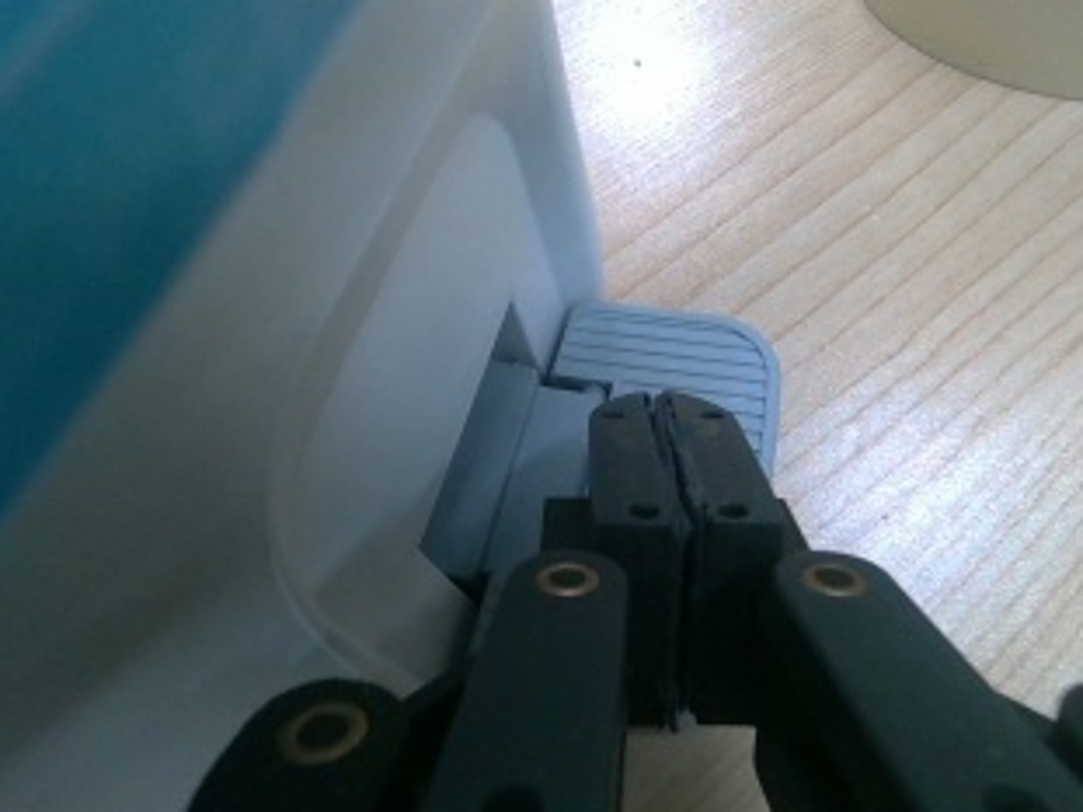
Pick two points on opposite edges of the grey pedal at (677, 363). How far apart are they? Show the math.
Actual size ≈ 3.8 cm
Edge pixels: (569, 319), (779, 405)
Apparent size = √((779 - 569)² + (405 - 319)²) = 227 px
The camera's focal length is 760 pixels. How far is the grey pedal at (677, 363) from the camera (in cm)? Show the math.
Distance = focal length × actual size / apparent size = 760 × 3.8 / 227 = 12.7 cm
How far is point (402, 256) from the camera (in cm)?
8.4
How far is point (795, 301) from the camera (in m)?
0.142
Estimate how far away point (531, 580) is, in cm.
7.0
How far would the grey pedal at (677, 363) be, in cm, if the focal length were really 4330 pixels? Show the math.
Distance = focal length × actual size / apparent size = 4330 × 3.8 / 227 = 72.5 cm
